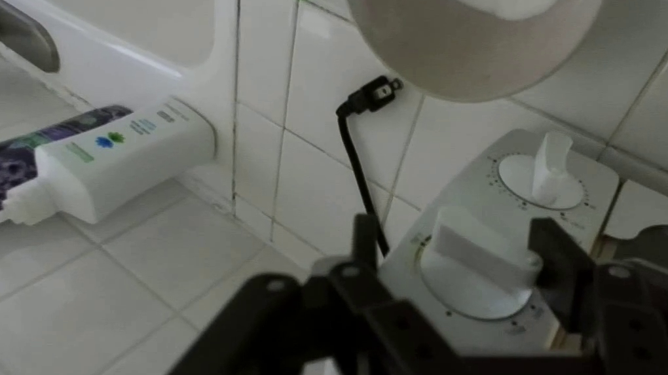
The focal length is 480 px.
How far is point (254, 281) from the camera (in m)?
0.12
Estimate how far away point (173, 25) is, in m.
0.43
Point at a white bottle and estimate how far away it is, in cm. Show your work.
Pixel: (100, 165)
Endpoints: (68, 138), (98, 221)
Size in the image = √((98 − 68)² + (221 − 138)²) = 88 px
True size ≈ 7.4 cm
Distance from the camera = focal length × true size ÷ size in the image = 480 × 7.4 ÷ 88 = 40.4 cm
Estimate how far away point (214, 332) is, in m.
0.10
